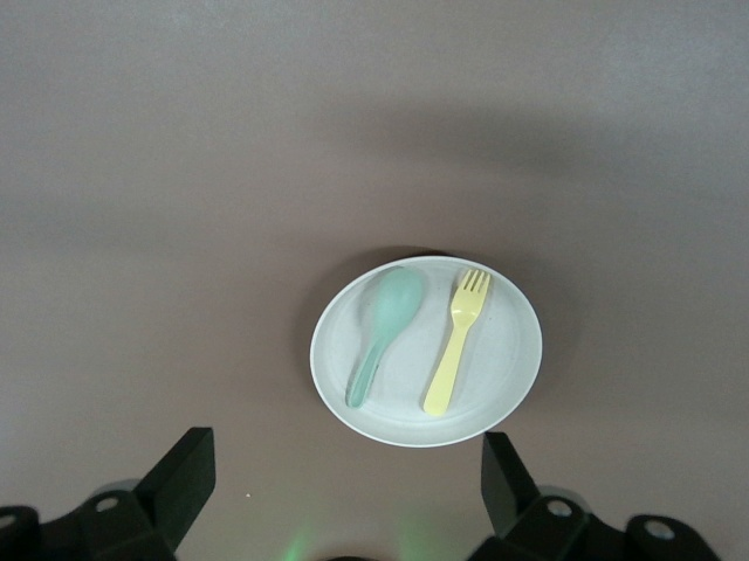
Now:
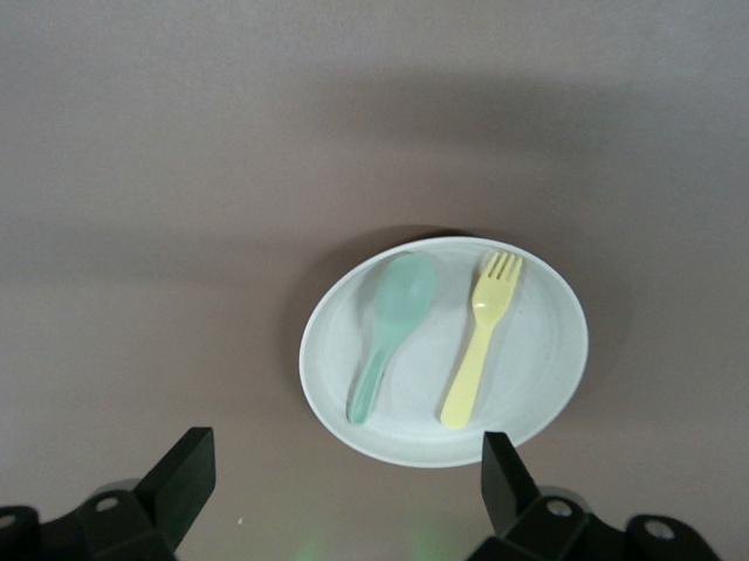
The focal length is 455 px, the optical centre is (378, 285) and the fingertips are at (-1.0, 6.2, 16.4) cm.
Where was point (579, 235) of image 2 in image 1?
[537, 258]
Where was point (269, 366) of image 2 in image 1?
[284, 356]
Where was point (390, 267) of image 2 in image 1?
[386, 278]
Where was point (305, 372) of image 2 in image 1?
[314, 361]
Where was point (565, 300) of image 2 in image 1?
[525, 312]
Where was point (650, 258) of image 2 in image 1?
[594, 279]
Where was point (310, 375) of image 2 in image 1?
[318, 364]
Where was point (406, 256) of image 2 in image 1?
[399, 270]
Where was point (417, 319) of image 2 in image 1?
[406, 321]
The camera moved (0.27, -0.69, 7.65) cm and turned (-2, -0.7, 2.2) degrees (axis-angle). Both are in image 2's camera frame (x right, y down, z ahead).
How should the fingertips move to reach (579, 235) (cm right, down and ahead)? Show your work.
Match in image 1: (537, 258)
Lens distortion: small
Corrected for the turn = (537, 258) rotated by (2, 0.7, -2.2) degrees = (542, 236)
Disparity in x = 542 − 579 = -37 px
Pixels from centre = 542 − 378 = 164 px
Depth = (focal length × move right − pixels from centre × move ahead) ÷ disparity = (455 × 0.27 − 164 × 7.65) ÷ (-37) = (122.85 − 1254.6) ÷ (-37) = -1131.75 ÷ (-37) = 30.6 cm
Right of the camera = (x − centre x) × depth ÷ focal length = (579 − 378) × 30.6 ÷ 455 = 13.5 cm
Down from the camera = (y − centre y) × depth ÷ focal length = (235 − 285) × 30.6 ÷ 455 = -3.4 cm
From the fingertips = (right, down, depth) − fingertips = (13.5, -3.4, 30.6) − (-1.0, 6.2, 16.4) = (14.5, -9.6, 14.2) cm
If I closed now, would that point be between the fingertips? no
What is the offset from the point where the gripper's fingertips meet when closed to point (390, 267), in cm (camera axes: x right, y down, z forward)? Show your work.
Match in image 1: (386, 278)
Lens distortion: small
Corrected for the turn = (386, 278) rotated by (2, 0.7, -2.2) degrees = (391, 262)
Disparity in y = 262 − 267 = -5 px, too small to triangulate
Depth by eye ≈ 28.8 cm
Right of the camera = (x − centre x) × depth ÷ focal length = (390 − 378) × 28.8 ÷ 455 = 0.8 cm
Down from the camera = (y − centre y) × depth ÷ focal length = (267 − 285) × 28.8 ÷ 455 = -1.1 cm
From the fingertips = (right, down, depth) − fingertips = (0.8, -1.1, 28.8) − (-1.0, 6.2, 16.4) = (1.8, -7.3, 12.4) cm
If I closed now, would that point be between the fingertips? no
